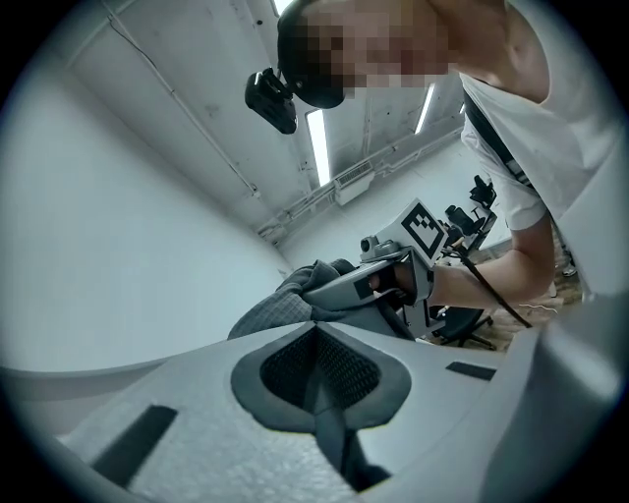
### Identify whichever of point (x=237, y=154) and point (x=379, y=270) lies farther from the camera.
point (x=237, y=154)

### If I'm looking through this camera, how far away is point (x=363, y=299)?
I'd say 0.14 meters.

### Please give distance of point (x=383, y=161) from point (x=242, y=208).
Just about 3.26 meters.

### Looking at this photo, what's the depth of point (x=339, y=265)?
Its depth is about 0.20 meters.

